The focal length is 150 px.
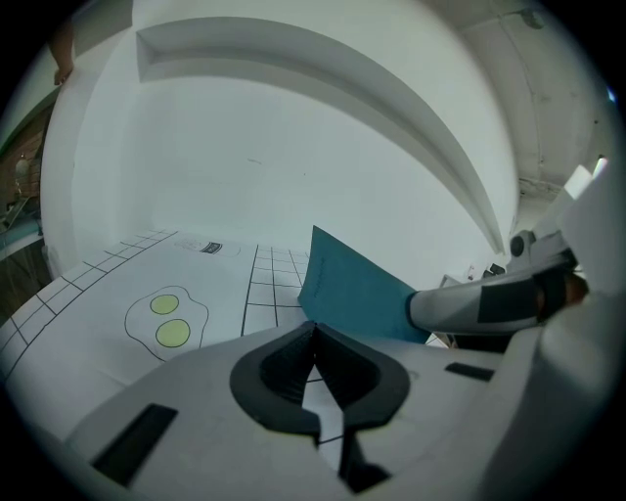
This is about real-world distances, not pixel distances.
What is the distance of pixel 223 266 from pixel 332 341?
32.5 centimetres

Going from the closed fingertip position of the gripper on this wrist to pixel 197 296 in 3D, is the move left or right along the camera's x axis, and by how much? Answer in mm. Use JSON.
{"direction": "left", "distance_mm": 202}

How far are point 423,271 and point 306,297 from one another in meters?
1.011

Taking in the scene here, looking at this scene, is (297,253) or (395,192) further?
(395,192)

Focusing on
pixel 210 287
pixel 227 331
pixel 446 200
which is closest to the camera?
pixel 227 331

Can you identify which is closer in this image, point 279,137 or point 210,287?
point 210,287

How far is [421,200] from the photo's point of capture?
669 millimetres

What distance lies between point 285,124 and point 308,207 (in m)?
0.301

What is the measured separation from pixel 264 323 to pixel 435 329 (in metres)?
0.212

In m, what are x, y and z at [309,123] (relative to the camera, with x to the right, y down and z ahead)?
(-0.012, -0.435, 0.417)

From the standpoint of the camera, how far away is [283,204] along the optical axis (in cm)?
49.5

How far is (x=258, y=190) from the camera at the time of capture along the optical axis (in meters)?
0.455

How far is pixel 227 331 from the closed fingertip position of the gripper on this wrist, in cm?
14.9

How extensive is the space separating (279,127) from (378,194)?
46.3 centimetres

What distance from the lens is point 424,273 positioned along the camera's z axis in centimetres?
91.0

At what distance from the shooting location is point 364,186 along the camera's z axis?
555 millimetres

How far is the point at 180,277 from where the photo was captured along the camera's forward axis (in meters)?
0.229

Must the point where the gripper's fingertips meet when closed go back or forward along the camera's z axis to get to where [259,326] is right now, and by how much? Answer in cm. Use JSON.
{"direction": "forward", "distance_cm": 8.7}

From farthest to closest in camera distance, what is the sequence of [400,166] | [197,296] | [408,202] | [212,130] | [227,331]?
[408,202], [400,166], [212,130], [197,296], [227,331]

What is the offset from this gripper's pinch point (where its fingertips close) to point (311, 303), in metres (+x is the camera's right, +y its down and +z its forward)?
(-0.011, 0.037, 0.129)

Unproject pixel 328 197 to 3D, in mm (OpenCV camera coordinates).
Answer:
(56, -197, 531)

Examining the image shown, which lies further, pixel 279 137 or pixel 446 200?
pixel 446 200

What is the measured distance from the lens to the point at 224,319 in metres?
0.186

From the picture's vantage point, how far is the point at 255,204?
469 mm

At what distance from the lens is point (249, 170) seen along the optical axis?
42.5 centimetres

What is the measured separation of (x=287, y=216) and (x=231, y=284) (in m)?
0.317

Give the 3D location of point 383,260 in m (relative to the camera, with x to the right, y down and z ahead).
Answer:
(0.371, 0.056, 0.729)
